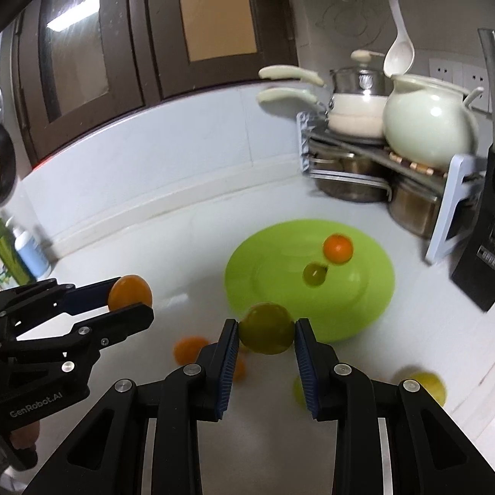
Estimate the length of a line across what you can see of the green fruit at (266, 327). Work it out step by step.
Actual span ≈ 2.6 cm
Edges: (266, 302), (266, 353)
Span in pixels = 353 - 302 = 51 px
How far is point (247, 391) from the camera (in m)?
0.205
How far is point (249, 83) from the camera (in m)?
0.453
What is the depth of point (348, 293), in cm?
27.4
